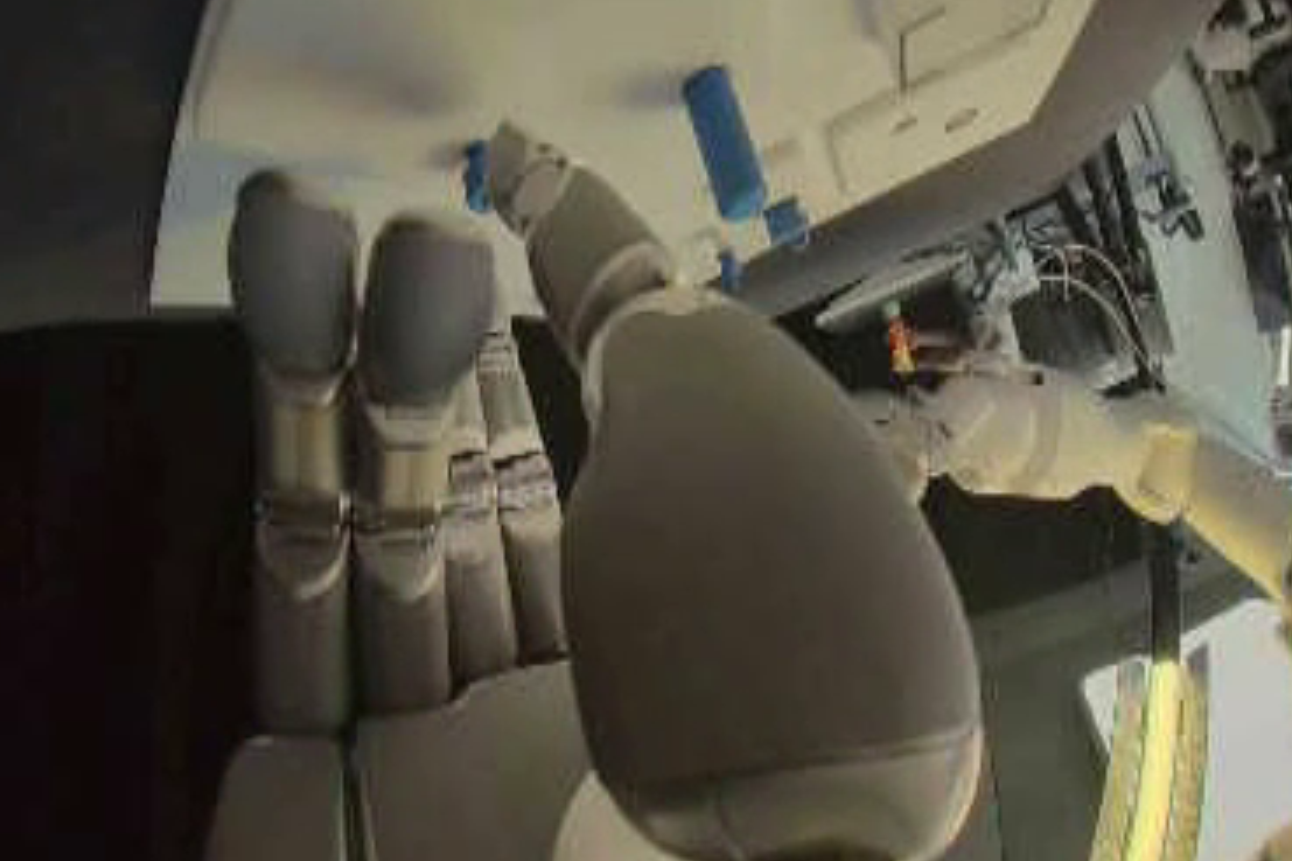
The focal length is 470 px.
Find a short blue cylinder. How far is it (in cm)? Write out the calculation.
Location: (716, 120)
Opposite edges: (703, 70), (747, 217)
Size in pixels = sqrt((747 - 703)**2 + (217 - 70)**2) = 153 px
Real size ~ 4.1 cm
Depth = focal length * real size / size in pixels = 470 * 4.1 / 153 = 12.6 cm
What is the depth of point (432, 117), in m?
0.12
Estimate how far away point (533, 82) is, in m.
0.12
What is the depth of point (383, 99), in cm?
10.9
